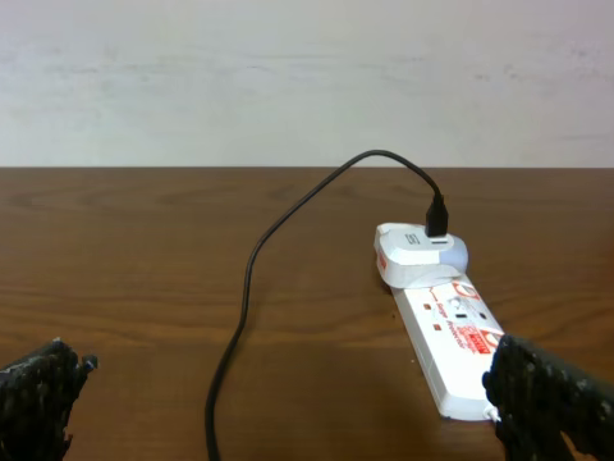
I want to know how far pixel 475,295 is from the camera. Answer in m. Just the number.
0.340
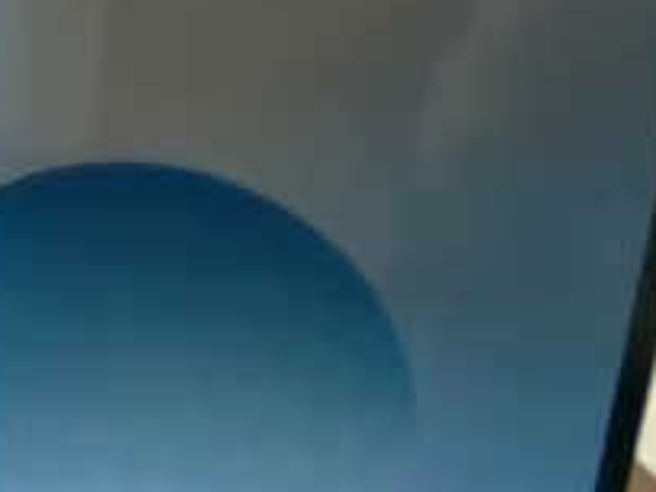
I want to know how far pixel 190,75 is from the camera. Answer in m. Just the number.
0.070
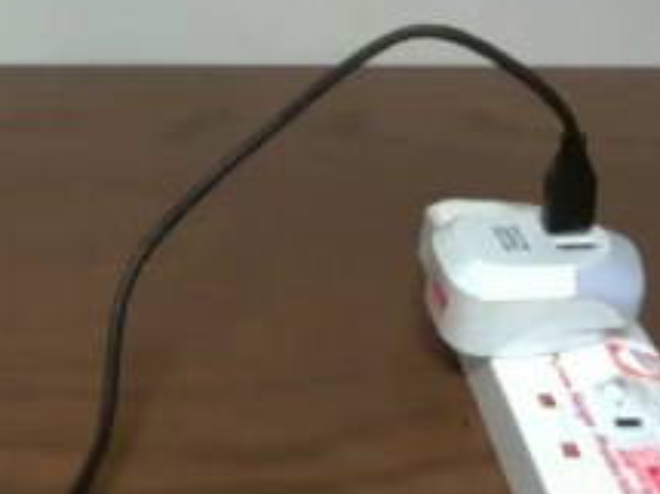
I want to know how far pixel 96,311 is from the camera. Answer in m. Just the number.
0.399
